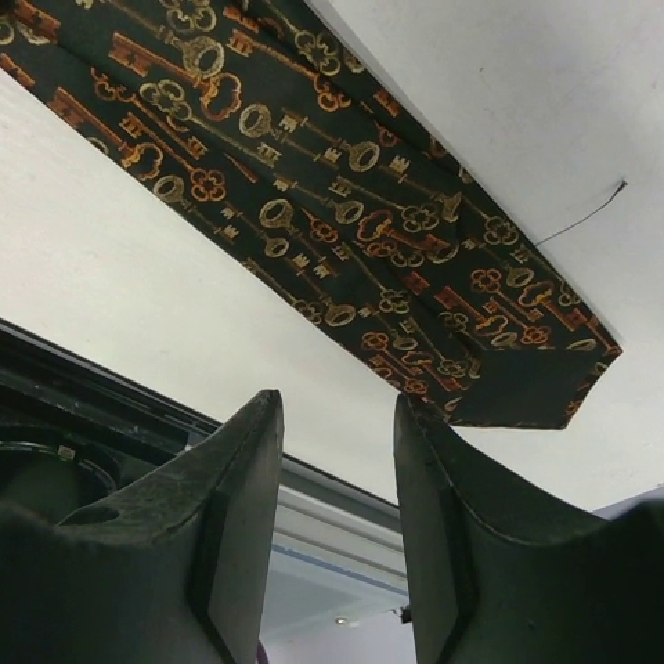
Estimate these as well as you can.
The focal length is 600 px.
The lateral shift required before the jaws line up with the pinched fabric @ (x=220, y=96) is 2.7 centimetres to the left.
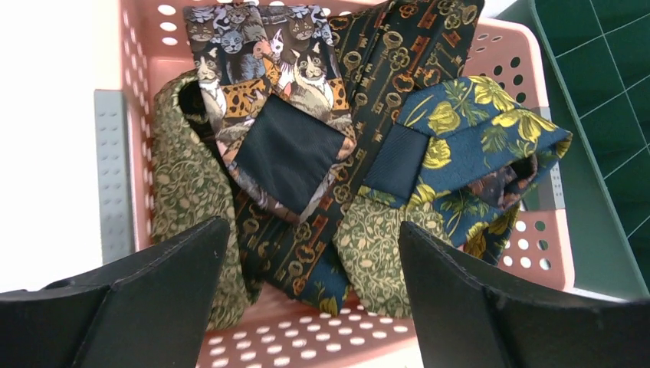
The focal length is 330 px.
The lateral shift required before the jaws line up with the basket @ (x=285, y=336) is 1.7 centimetres to the left.
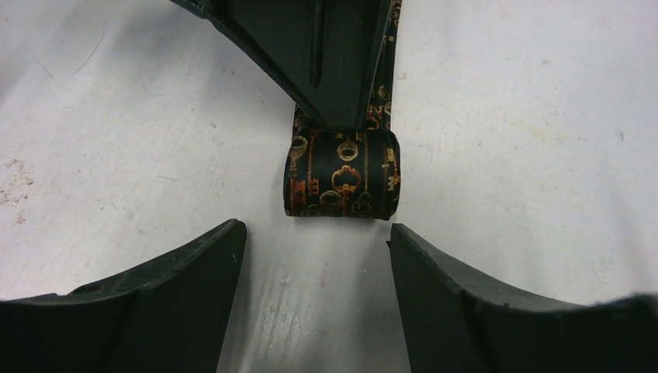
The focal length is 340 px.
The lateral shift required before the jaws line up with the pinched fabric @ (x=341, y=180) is 1.1 centimetres to the right.
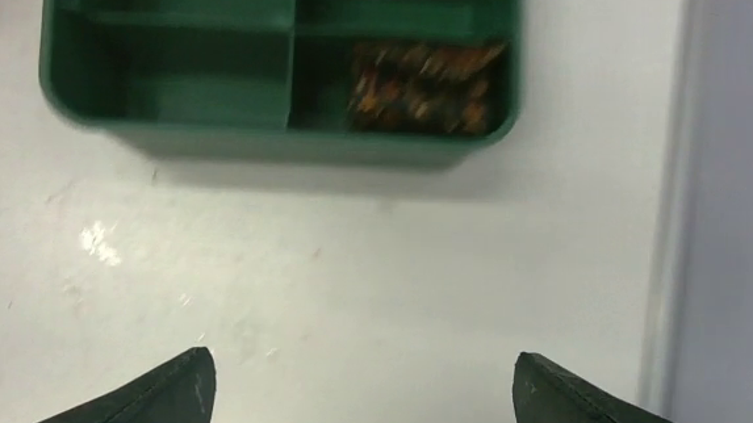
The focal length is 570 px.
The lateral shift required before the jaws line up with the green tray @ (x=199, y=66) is 10.6 centimetres to the left.
